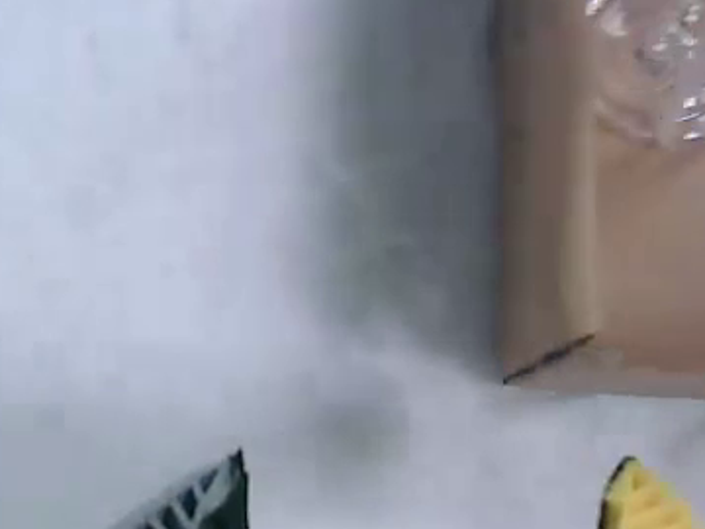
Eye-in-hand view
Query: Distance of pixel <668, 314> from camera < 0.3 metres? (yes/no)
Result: Yes
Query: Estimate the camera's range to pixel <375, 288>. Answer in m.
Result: 0.171 metres
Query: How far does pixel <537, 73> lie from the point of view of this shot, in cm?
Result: 14.3 centimetres
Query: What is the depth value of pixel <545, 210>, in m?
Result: 0.133 metres
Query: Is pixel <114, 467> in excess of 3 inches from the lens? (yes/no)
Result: Yes
